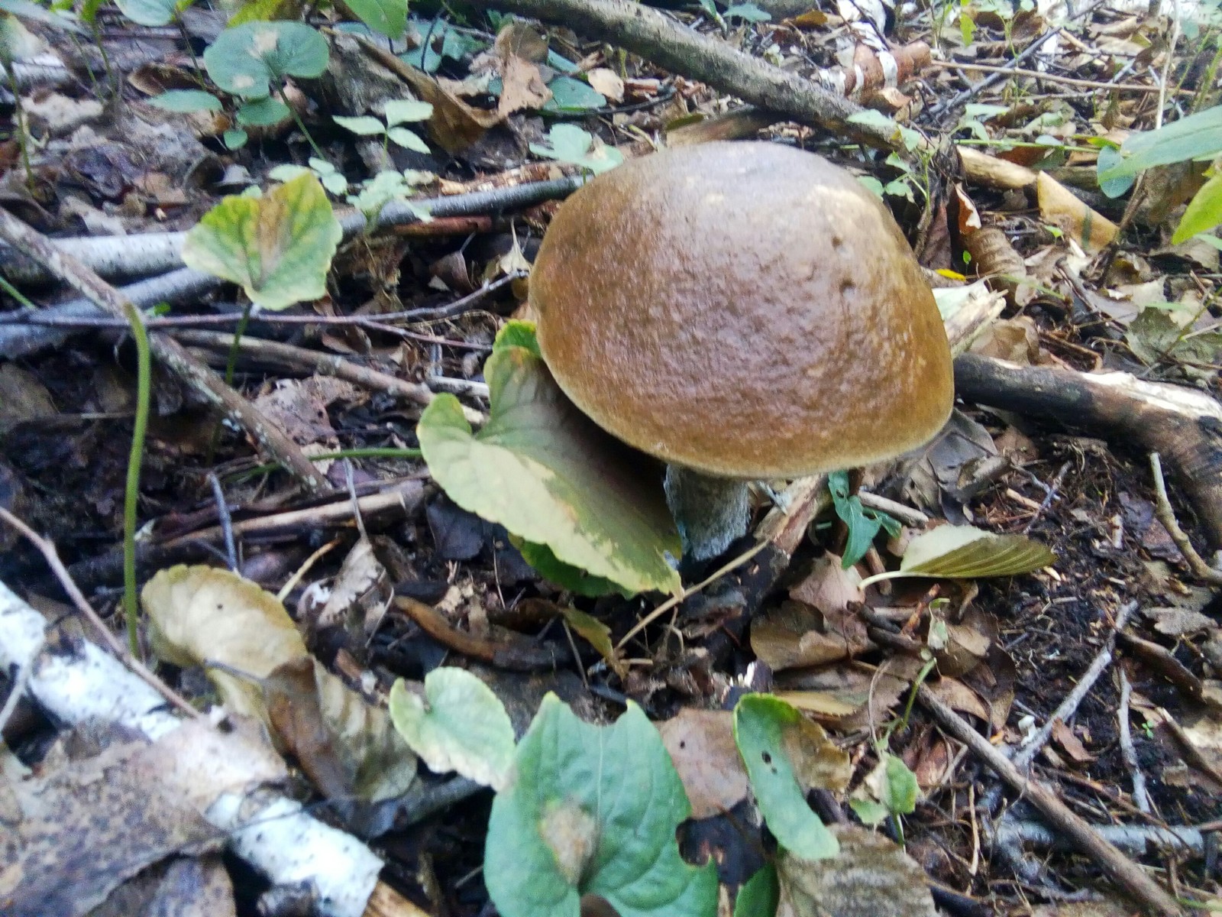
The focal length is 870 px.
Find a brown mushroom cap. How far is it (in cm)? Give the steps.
Position in the image: (743, 315)
Endpoints: (541, 248), (952, 380)
Size in the image = √((952 - 541)² + (380 - 248)²) = 432 px
True size ≈ 9.9 cm
Distance = focal length · true size / size in the image = 870 · 9.9 / 432 = 19.9 cm
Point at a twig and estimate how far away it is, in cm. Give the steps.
Position in the image: (318, 367)
Endpoints: (174, 333), (482, 413)
Size in the image = √((482 - 174)² + (413 - 333)²) = 318 px
True size ≈ 9.1 cm
Distance = focal length · true size / size in the image = 870 · 9.1 / 318 = 24.9 cm
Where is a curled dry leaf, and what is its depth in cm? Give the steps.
Position in the image: (275, 678)
Endpoints: (158, 574), (402, 792)
Size in the image = √((402 - 158)² + (792 - 574)²) = 327 px
True size ≈ 7.0 cm
Distance = focal length · true size / size in the image = 870 · 7.0 / 327 = 18.6 cm
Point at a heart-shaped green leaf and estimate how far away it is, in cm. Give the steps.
Position in the image: (554, 476)
Endpoints: (439, 395), (678, 578)
Size in the image = √((678 - 439)² + (578 - 395)²) = 301 px
True size ≈ 7.1 cm
Distance = focal length · true size / size in the image = 870 · 7.1 / 301 = 20.5 cm
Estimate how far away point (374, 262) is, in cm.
31.1
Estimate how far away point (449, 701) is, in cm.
17.9
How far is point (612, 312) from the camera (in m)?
0.20
